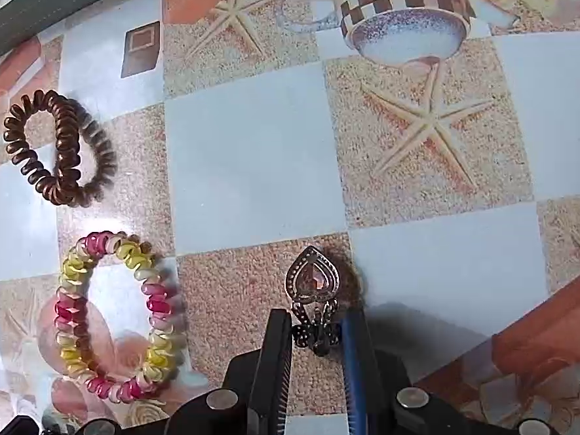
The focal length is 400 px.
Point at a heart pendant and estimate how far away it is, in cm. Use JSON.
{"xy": [312, 282], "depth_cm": 13.4}
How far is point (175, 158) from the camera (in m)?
0.151
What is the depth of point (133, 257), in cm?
14.5
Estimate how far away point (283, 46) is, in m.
0.146
